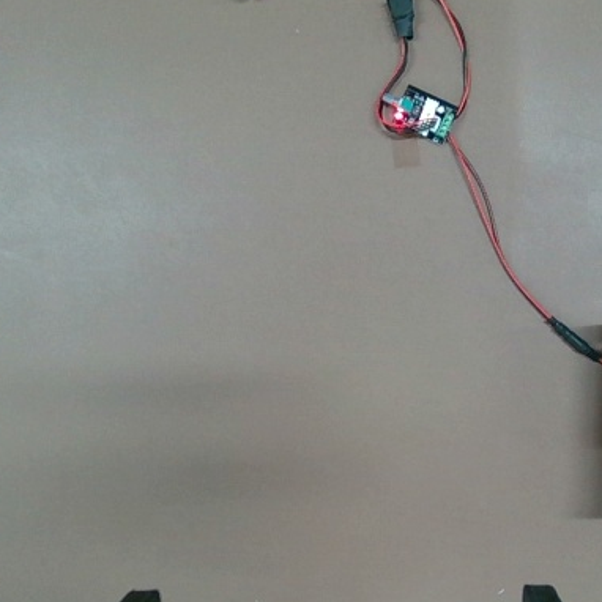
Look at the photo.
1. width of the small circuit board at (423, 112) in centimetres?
3.3 centimetres
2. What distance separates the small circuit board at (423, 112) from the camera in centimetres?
53.2 centimetres
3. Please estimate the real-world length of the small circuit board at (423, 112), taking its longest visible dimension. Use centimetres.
5.7 centimetres
